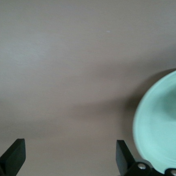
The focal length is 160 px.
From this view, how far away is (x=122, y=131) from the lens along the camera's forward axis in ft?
1.075

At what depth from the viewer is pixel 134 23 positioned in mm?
287

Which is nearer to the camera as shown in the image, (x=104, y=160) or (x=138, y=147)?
(x=138, y=147)

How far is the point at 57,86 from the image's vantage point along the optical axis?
0.319 metres

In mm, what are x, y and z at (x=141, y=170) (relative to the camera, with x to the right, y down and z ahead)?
(34, 53, 103)

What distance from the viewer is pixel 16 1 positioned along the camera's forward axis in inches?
11.47

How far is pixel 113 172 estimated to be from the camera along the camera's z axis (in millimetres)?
347

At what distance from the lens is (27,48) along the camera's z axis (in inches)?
12.09

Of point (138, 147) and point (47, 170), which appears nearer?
point (138, 147)

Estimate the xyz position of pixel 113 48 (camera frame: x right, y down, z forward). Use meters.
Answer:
(0.047, -0.075, 0.298)

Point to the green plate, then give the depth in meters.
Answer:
(162,150), 0.322 meters

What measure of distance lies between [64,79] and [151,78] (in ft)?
0.556

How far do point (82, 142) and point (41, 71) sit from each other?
0.564ft

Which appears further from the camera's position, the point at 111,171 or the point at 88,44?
the point at 111,171

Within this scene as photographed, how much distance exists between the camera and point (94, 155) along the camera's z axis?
343 mm

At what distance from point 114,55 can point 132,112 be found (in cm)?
11.8

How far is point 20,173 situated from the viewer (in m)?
0.363
